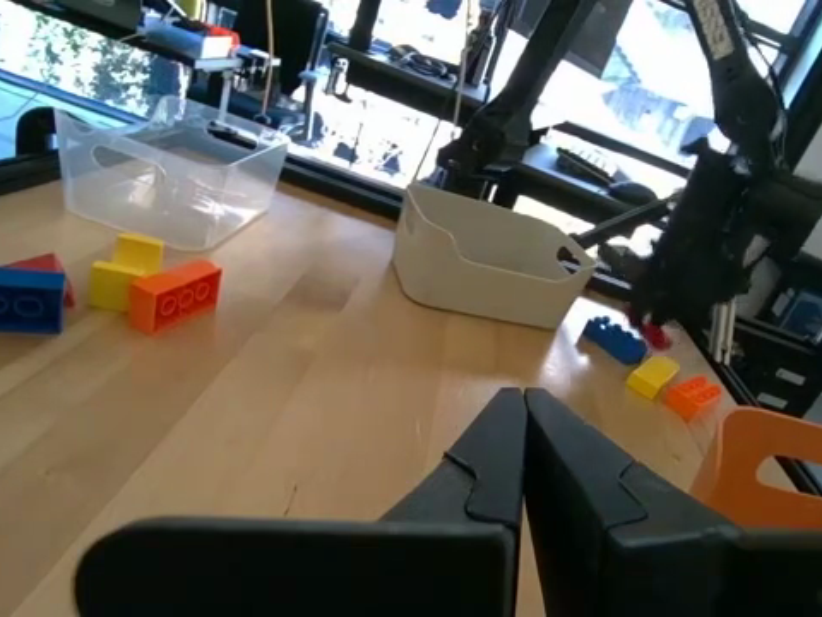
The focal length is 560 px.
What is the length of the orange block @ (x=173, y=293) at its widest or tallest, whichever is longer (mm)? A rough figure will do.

Roughly 67 millimeters.

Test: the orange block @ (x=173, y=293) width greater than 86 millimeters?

No.

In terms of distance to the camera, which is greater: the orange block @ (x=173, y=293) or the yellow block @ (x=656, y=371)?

The yellow block.

